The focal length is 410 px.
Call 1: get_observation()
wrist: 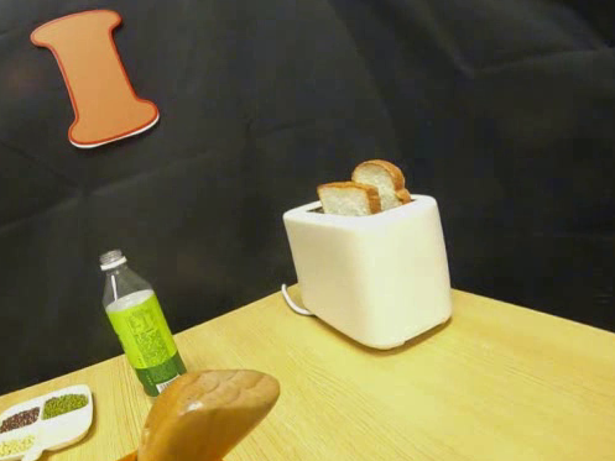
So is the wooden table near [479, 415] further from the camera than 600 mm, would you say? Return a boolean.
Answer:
False
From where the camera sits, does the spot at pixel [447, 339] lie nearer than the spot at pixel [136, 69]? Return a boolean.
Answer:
True
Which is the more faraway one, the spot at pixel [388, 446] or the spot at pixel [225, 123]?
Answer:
The spot at pixel [225, 123]
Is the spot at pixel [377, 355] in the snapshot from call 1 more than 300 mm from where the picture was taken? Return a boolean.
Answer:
True
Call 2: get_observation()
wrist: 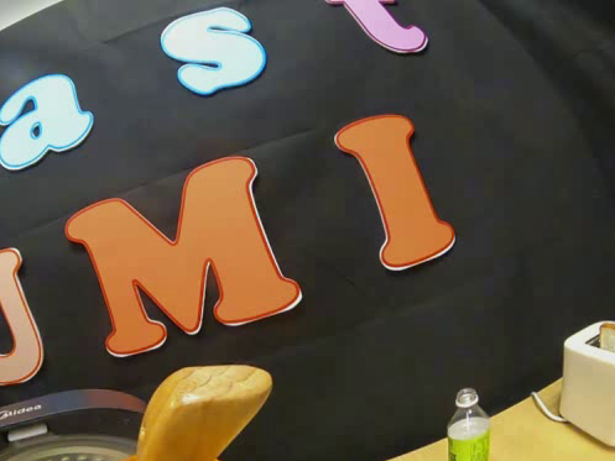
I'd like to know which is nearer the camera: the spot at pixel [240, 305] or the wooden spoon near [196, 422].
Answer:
The wooden spoon near [196, 422]
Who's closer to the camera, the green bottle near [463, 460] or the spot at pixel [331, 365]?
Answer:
The green bottle near [463, 460]
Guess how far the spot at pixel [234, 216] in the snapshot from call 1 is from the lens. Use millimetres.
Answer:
Approx. 667 mm
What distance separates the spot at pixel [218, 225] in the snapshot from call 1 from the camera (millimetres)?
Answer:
Approx. 653 mm
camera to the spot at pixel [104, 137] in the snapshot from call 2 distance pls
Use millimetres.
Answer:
Approx. 637 mm
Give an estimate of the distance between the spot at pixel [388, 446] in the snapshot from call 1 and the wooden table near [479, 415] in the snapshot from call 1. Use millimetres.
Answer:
Approx. 85 mm
